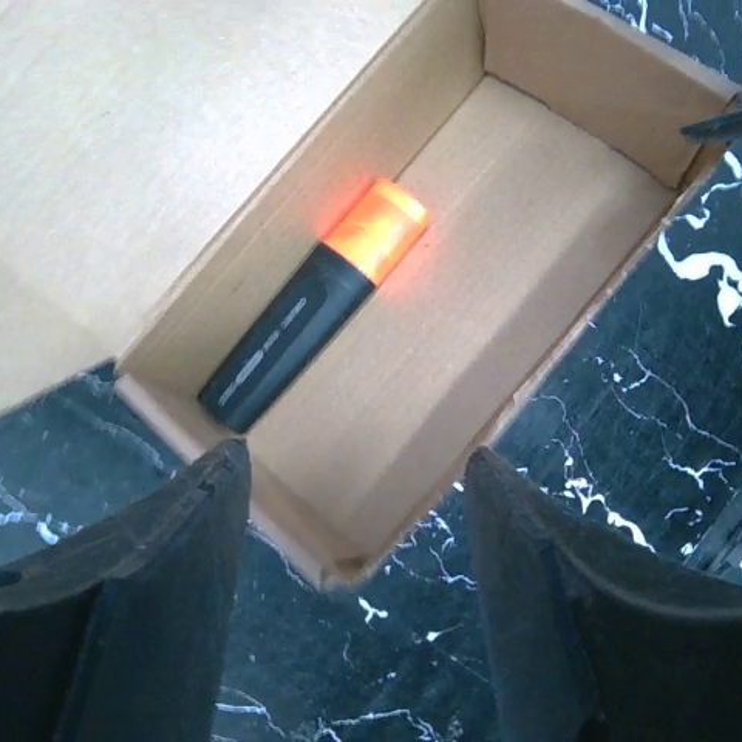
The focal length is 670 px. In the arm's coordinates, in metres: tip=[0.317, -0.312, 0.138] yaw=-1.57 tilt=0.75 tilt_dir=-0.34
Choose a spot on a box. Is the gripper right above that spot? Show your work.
Box: at (124, 150)
Spot straight below the gripper: (277, 381)
Gap right in the image ≈ -0.047 m
Gap up in the image ≈ 0.076 m
Image right, in the arm's axes = (cos(yaw), sin(yaw)) = (cos(-1.57), sin(-1.57)) = (0.001, -1.000)
Image up, in the arm's axes = (-sin(yaw), cos(yaw)) = (1.000, 0.001)
Move = gap right × image right + gap up × image up = -0.047 × (0.001, -1.000) + 0.076 × (1.000, 0.001) = (0.076, 0.047) m
New position = tip + move = (0.317, -0.312) + (0.076, 0.047) = (0.393, -0.265) m
Length of the move = √(0.076² + 0.047²) = 0.089 m
Lined up (within 0.02 m)? 0.089 ≥ 0.02, so no
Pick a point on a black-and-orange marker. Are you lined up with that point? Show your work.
Black-and-orange marker: at (351, 262)
Spot straight below the gripper: (277, 381)
Gap right in the image ≈ 0.026 m
Gap up in the image ≈ 0.042 m
Image right, in the arm's axes = (cos(yaw), sin(yaw)) = (cos(-1.57), sin(-1.57)) = (0.001, -1.000)
Image up, in the arm's axes = (-sin(yaw), cos(yaw)) = (1.000, 0.001)
Move = gap right × image right + gap up × image up = 0.026 × (0.001, -1.000) + 0.042 × (1.000, 0.001) = (0.042, -0.026) m
New position = tip + move = (0.317, -0.312) + (0.042, -0.026) = (0.359, -0.338) m
Length of the move = √(0.042² + (-0.026)²) = 0.049 m
Lined up (within 0.02 m)? 0.049 ≥ 0.02, so no
